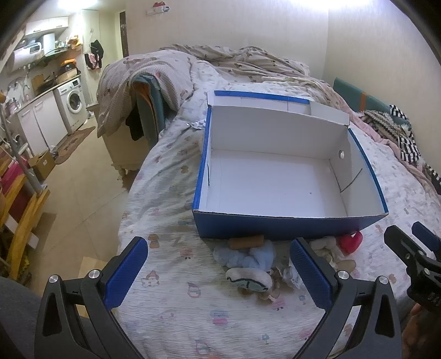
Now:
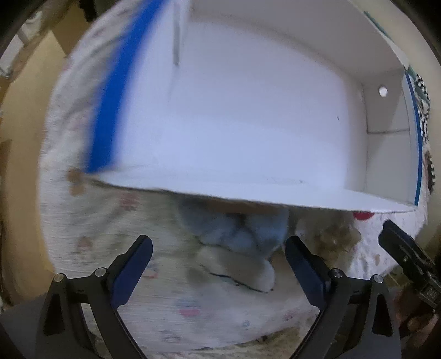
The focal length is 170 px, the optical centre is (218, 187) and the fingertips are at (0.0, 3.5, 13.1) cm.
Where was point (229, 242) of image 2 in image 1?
[242, 264]
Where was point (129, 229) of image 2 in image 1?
[186, 268]
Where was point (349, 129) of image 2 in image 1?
[322, 195]
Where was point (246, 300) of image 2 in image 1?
[263, 315]
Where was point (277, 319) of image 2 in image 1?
[294, 336]
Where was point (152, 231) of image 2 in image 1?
[200, 268]
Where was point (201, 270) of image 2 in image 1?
[229, 293]
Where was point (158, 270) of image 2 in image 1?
[201, 292]
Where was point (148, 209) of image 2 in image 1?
[198, 256]
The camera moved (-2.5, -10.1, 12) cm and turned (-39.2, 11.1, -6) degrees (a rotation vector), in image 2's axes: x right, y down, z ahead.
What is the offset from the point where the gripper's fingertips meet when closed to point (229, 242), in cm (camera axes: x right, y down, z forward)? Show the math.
Same point in image 1: (242, 264)
Lens distortion: too large to triangulate
Depth by eye ≈ 12.4 cm
Right of the camera = (x − centre x) × depth / focal length = (229 − 218) × 12.4 / 170 = 0.8 cm
Down from the camera = (y − centre y) × depth / focal length = (242 − 187) × 12.4 / 170 = 4.0 cm
Offset = (right, down, depth) − fingertips = (0.8, 4.0, 12.4) − (0.0, 3.5, 13.1) = (0.8, 0.5, -0.7) cm
Between the fingers? yes
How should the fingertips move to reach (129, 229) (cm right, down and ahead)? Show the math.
Same point in image 1: (186, 268)
Lens distortion: noticeable, but triangulation still works here
Corrected for the turn = (186, 268) rotated by (39.2, -11.1, 6) degrees = (150, 141)
Parallax in y = 141 − 229 = -88 px
Pixels from centre = 141 − 187 = -46 px
Depth = (focal length × move down − pixels from centre × move ahead) / parallax = (170 × (-10.1) − (-46) × 12) / (-88) = (-1717 − (-552)) / (-88) = -1165 / (-88) = 13.2 cm
Right of the camera ≈ -7.8 cm
Down from the camera ≈ 3.7 cm
Offset = (right, down, depth) − fingertips = (-7.8, 3.7, 13.2) − (0.0, 3.5, 13.1) = (-7.8, 0.2, 0.1) cm
Between the fingers? no
